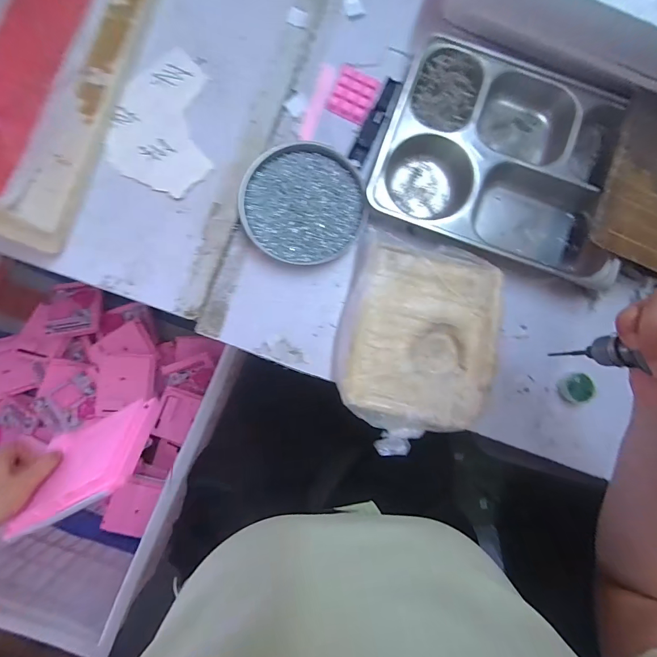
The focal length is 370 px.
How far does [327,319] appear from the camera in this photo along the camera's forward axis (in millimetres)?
413

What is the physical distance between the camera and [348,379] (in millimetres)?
382

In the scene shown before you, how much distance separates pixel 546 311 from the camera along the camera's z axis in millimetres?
427

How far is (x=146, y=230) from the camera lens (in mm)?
406

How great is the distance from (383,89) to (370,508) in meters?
0.50

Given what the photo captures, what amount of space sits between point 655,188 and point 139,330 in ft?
3.49

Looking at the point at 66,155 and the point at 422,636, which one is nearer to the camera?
the point at 422,636

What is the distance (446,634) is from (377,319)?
25.2cm

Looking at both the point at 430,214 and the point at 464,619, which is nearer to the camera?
the point at 464,619

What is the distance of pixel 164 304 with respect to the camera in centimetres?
39.9

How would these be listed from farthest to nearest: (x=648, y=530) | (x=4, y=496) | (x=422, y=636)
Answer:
1. (x=4, y=496)
2. (x=648, y=530)
3. (x=422, y=636)

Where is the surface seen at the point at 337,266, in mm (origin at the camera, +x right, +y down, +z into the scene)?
(10, -71, 413)

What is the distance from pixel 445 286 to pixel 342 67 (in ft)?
0.95

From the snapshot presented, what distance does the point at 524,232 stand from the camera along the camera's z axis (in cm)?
43.4

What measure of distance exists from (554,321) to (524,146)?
0.687ft

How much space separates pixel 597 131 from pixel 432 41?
0.737 feet

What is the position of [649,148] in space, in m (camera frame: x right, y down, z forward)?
(0.345, -0.194, 0.384)

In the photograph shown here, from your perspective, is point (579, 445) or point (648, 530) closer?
point (648, 530)

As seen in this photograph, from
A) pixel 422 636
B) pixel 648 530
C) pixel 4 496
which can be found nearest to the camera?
pixel 422 636

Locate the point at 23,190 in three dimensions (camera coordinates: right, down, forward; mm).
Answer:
(-314, -143, 372)

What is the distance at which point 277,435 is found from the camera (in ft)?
1.51

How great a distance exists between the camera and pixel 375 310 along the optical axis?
387 mm

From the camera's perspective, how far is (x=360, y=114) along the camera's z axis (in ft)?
1.38
